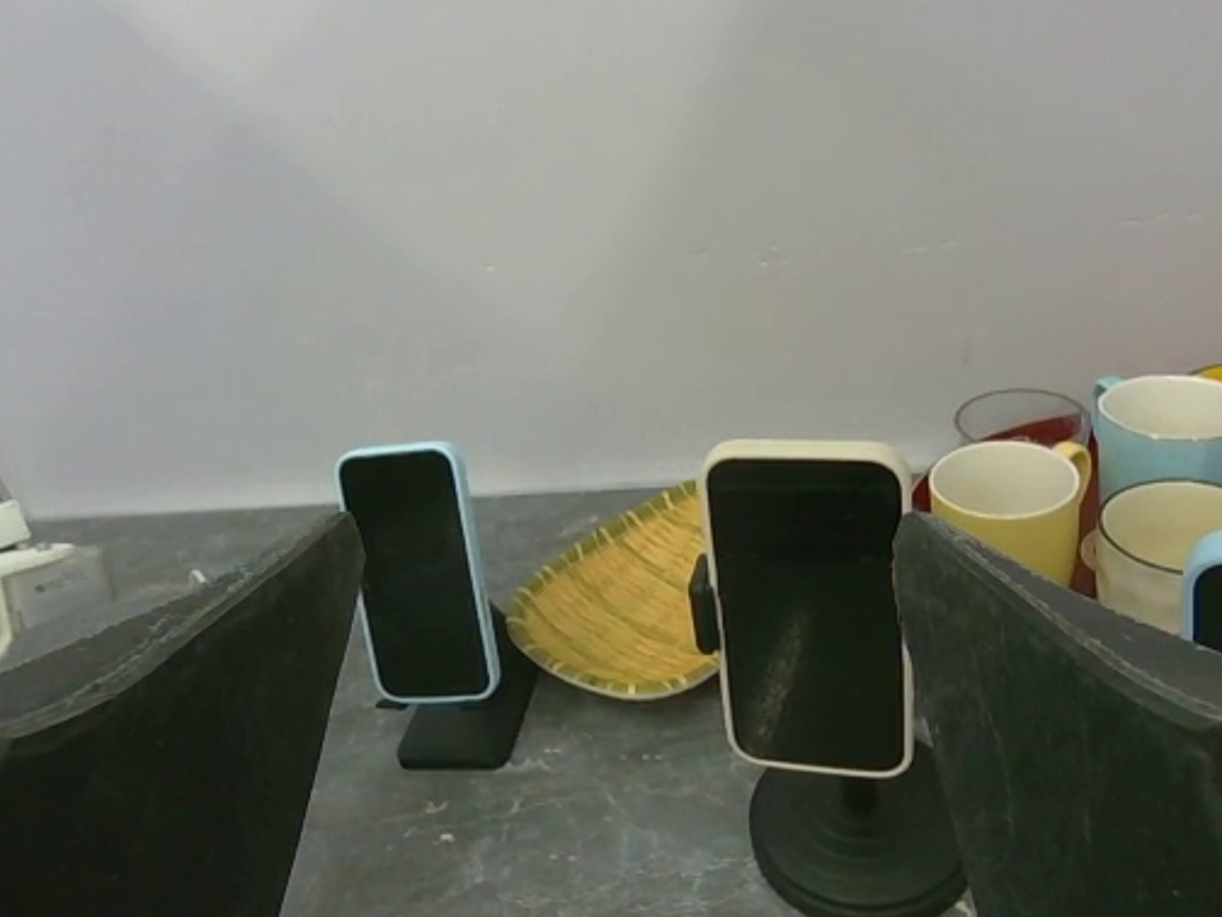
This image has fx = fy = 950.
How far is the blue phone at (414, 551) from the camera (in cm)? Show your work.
True size: about 15.4 cm
Endpoints: (396, 445), (441, 703)
Apparent size = sqrt((441 - 396)^2 + (703 - 445)^2) = 262 px
Depth = focal length * true size / apparent size = 950 * 15.4 / 262 = 55.8 cm
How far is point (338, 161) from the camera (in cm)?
76.3
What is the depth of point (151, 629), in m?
0.099
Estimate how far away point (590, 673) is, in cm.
56.7
